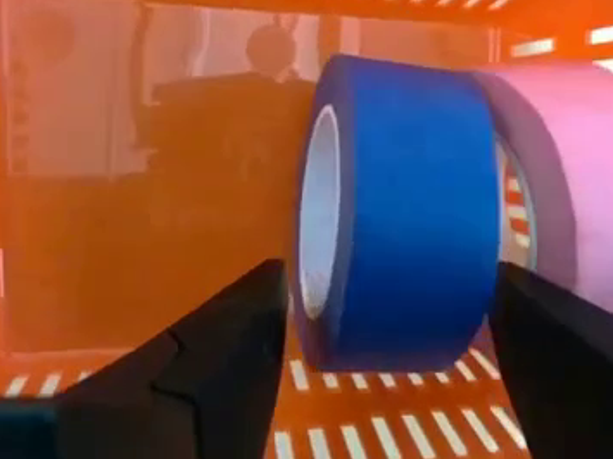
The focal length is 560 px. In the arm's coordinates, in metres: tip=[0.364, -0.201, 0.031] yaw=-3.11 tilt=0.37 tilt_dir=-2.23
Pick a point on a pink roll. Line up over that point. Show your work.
Pink roll: pixel (579, 132)
Going straight down, the gripper lands at: (396, 287)
Gap right in the image ≈ 0.025 m
Gap up in the image ≈ 0.029 m
Image right, in the arm's axes = (cos(yaw), sin(yaw)) = (cos(-3.11), sin(-3.11)) = (-1.000, -0.032)
Image up, in the arm's axes = (-sin(yaw), cos(yaw)) = (0.032, -1.000)
Move = gap right × image right + gap up × image up = 0.025 × (-1.000, -0.032) + 0.029 × (0.032, -1.000) = (-0.024, -0.030) m
Target = tip + move = (0.364, -0.201) + (-0.024, -0.030) = (0.340, -0.231) m
Distance to move = √((-0.024)² + (-0.030)²) = 0.038 m
Lined up before moving (within 0.02 m)? 0.038 ≥ 0.02, so no
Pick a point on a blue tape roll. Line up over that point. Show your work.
Blue tape roll: pixel (399, 218)
Going straight down, the gripper lands at: (396, 287)
Gap right in the image ≈ -0.007 m
Gap up in the image ≈ 0.016 m
Image right, in the arm's axes = (cos(yaw), sin(yaw)) = (cos(-3.11), sin(-3.11)) = (-1.000, -0.032)
Image up, in the arm's axes = (-sin(yaw), cos(yaw)) = (0.032, -1.000)
Move = gap right × image right + gap up × image up = -0.007 × (-1.000, -0.032) + 0.016 × (0.032, -1.000) = (0.008, -0.016) m
Target = tip + move = (0.364, -0.201) + (0.008, -0.016) = (0.372, -0.217) m
Distance to move = √(0.008² + (-0.016)²) = 0.018 m
Lined up before moving (within 0.02 m)? 0.018 < 0.02, so yes
